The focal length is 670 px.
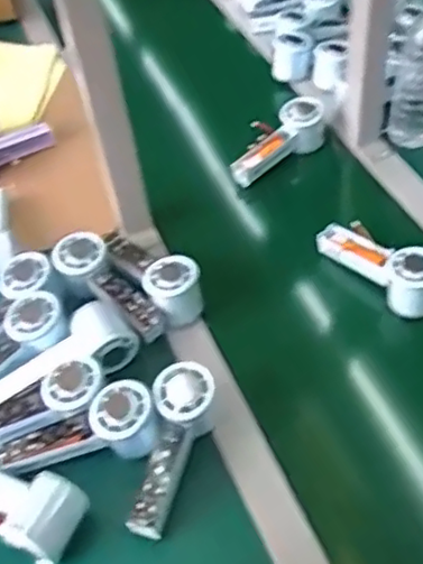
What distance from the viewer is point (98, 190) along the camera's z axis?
93.5 cm

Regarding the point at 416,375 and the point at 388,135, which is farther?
the point at 416,375

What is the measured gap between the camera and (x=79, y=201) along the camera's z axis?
3.050 ft

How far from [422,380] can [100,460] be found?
620mm

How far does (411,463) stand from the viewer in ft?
3.451

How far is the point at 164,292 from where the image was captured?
0.715 metres

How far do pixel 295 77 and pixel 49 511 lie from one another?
0.706m

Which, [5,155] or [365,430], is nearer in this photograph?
[5,155]

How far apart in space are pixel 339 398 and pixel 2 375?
604 mm

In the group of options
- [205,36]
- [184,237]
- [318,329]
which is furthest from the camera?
[205,36]

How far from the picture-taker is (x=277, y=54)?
997 millimetres

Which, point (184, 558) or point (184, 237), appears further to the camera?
point (184, 237)

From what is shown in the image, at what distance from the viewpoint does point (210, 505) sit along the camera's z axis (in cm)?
68.4

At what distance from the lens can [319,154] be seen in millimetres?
929

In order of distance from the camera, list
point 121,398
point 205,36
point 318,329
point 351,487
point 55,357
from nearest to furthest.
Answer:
point 121,398
point 55,357
point 351,487
point 318,329
point 205,36

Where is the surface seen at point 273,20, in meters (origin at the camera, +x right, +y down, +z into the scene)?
(0.101, -0.430, 1.074)

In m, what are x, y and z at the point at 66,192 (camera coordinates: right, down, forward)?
(-0.198, -0.123, 0.923)

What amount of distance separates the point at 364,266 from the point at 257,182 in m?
0.223

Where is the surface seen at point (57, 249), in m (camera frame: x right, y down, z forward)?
(-0.172, -0.037, 0.761)

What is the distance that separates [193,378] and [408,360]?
1.917ft

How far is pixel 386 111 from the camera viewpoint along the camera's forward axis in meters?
0.918

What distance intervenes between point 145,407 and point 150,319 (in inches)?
4.78

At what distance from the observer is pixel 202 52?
181.0cm
